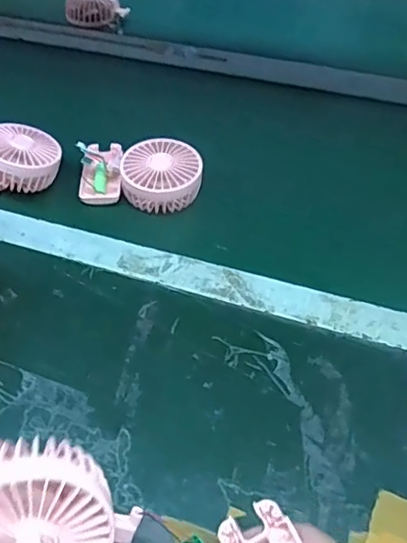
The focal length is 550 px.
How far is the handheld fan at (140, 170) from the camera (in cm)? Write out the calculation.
Opposite edges: (80, 176), (202, 176)
Physical size ≈ 13.5 cm
Size in the image = 202 − 80 = 122 px
Distance from the camera = focal length × physical size / size in the image = 550 × 13.5 / 122 = 60.9 cm
